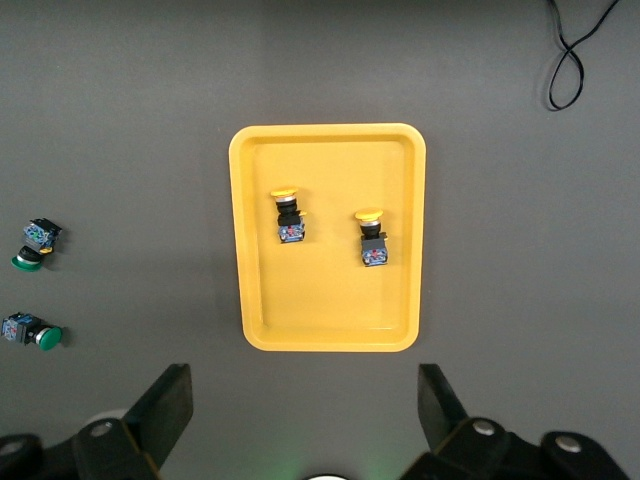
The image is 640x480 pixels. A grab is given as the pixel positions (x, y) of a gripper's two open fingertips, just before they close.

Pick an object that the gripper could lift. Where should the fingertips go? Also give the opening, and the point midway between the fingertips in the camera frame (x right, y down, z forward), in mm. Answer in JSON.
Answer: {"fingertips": [[273, 216], [311, 210]], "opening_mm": 57, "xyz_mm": [-44, -40, 563]}

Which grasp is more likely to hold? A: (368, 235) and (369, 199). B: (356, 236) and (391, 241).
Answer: B

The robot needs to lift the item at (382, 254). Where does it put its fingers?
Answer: [[353, 238], [392, 232]]

